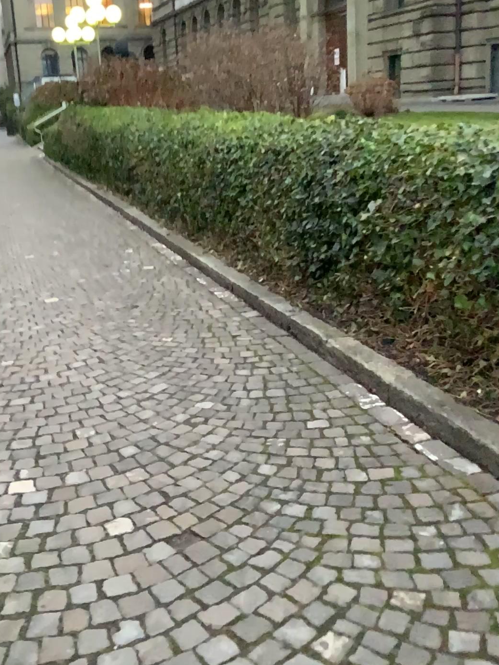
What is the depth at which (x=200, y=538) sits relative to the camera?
101 inches

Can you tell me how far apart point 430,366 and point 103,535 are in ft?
6.14

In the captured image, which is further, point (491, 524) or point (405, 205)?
point (405, 205)

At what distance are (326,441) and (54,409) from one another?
4.49 feet

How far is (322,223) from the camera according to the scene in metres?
4.89

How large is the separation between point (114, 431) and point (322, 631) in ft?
5.25

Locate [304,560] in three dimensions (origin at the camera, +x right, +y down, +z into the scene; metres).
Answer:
(0.17, 0.71, 2.42)

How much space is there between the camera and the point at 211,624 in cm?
215

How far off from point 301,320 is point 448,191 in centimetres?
141

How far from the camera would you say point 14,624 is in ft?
7.25

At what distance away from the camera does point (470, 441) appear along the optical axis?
10.2 ft

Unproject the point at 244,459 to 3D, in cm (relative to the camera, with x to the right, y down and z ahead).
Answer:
(-2, 51, 311)

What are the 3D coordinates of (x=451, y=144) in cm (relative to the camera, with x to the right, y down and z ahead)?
(104, -96, 387)

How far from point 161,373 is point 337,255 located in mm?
1396

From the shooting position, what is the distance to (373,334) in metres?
4.31

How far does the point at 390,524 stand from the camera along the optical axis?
260cm

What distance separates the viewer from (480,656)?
199cm

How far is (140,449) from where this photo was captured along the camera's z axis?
325 cm

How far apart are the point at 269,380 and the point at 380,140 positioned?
1.70 metres
